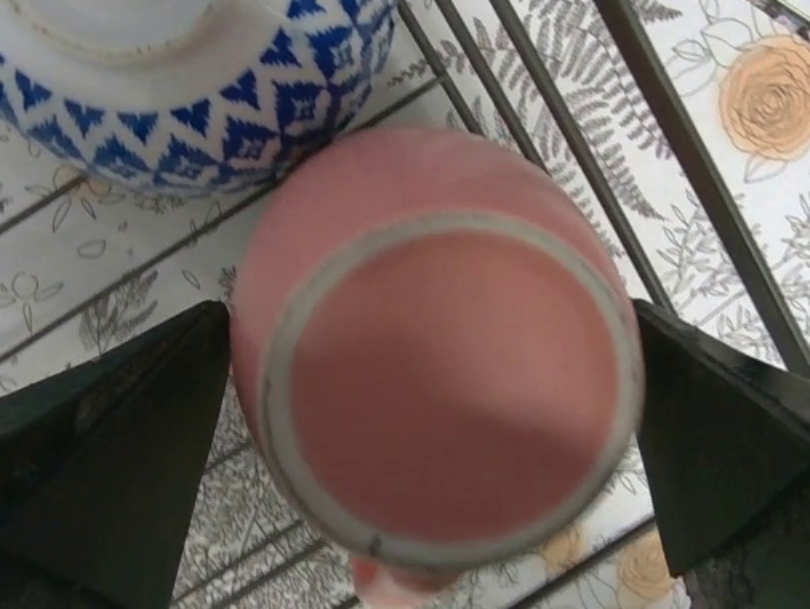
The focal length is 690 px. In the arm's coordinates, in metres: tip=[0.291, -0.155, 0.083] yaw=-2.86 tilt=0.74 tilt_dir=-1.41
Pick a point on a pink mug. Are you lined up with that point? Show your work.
Pink mug: at (436, 343)
Spot straight below the gripper: (422, 317)
Error right in the image: about -0.003 m
Error up in the image: about 0.009 m, after correcting for the viewing angle (in raw pixels, the point is below the landing spot)
Image right, in the arm's axes = (cos(yaw), sin(yaw)) = (cos(-2.86), sin(-2.86)) = (-0.961, -0.278)
Image up, in the arm's axes = (-sin(yaw), cos(yaw)) = (0.278, -0.961)
Move = error right * image right + error up * image up = -0.003 * (-0.961, -0.278) + 0.009 * (0.278, -0.961) = (0.005, -0.008) m
New position = tip + move = (0.291, -0.155) + (0.005, -0.008) = (0.296, -0.163) m
Length of the move = sqrt(0.005^2 + (-0.008)^2) = 0.009 m
Lined up (within 0.02 m)? 0.009 < 0.02, so yes
